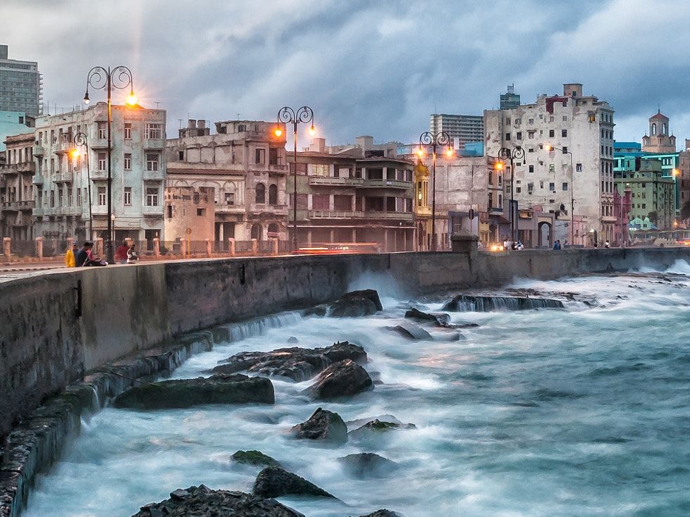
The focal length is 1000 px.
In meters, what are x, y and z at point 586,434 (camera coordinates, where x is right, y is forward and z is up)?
(4.58, 18.83, -3.35)

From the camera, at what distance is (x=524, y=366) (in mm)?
27452

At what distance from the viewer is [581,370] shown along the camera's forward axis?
27.1 meters

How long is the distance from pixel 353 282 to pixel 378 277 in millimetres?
2219

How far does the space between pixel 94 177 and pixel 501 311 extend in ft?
125

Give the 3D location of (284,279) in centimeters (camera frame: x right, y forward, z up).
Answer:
(-192, 3322, -69)

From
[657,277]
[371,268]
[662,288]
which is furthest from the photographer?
[657,277]

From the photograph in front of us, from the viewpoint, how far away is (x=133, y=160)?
235 ft

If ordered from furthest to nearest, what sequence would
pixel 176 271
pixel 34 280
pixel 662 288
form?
pixel 662 288, pixel 176 271, pixel 34 280

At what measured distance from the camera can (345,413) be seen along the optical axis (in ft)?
63.8

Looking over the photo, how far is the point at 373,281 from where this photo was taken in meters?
41.8

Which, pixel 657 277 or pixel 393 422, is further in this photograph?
pixel 657 277

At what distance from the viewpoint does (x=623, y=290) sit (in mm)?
55734

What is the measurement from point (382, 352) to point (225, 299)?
4509 millimetres

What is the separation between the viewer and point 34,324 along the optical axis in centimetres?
1439

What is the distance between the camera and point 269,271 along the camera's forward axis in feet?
104

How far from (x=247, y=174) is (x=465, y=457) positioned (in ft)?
193

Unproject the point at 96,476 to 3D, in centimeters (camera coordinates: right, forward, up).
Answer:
(-309, 1335, -275)

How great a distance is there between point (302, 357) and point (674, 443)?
8484 mm

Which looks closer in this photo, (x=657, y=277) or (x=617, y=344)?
(x=617, y=344)

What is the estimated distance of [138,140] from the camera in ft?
235

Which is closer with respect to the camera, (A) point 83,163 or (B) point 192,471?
(B) point 192,471

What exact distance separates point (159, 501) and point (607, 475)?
7.24 meters
